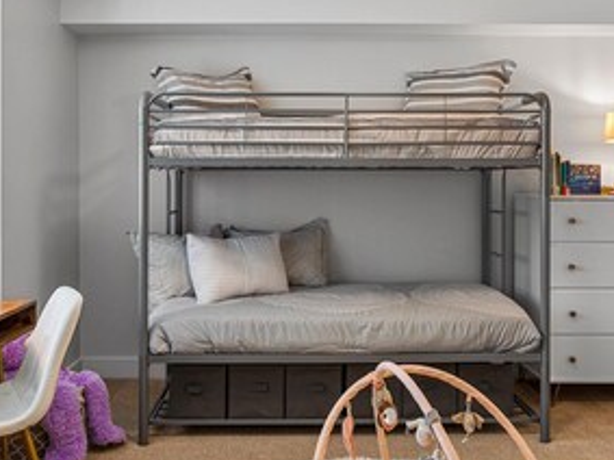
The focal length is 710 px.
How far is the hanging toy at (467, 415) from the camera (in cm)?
167.6
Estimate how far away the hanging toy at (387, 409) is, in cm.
189.1
